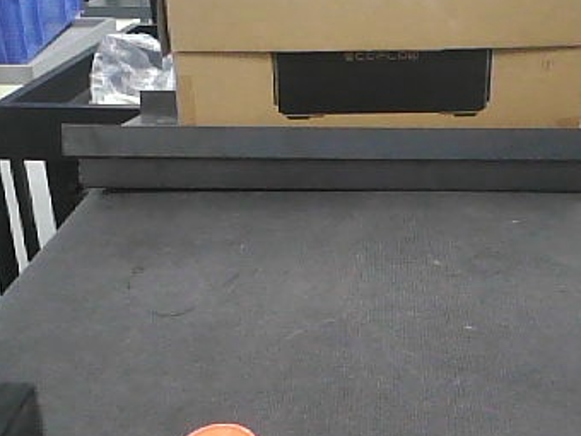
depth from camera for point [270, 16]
91.8 cm
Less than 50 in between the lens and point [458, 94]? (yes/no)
yes
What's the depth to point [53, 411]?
64.4 cm
